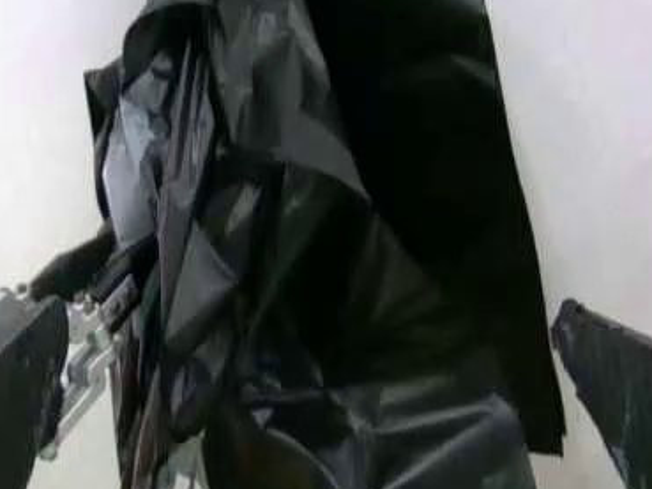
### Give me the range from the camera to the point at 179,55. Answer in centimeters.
32.5

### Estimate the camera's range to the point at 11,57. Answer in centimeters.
44.4

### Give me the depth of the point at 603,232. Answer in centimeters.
46.3

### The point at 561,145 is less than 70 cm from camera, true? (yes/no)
yes

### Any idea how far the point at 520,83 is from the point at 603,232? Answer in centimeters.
10.9

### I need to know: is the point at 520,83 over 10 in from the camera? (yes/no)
yes

